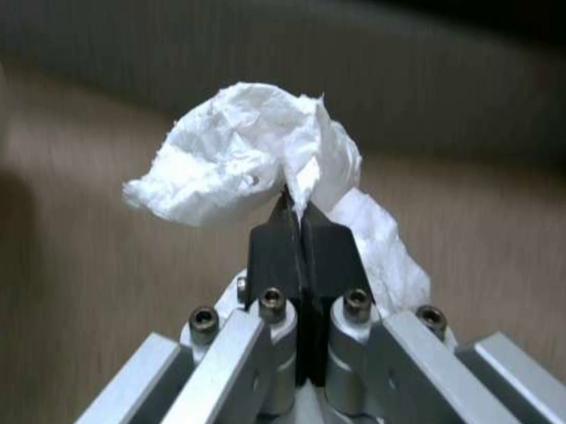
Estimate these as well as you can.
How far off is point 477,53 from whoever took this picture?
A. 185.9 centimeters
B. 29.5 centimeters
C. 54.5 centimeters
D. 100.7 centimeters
C
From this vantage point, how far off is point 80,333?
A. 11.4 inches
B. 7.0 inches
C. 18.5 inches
A
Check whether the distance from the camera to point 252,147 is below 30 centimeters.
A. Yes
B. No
A
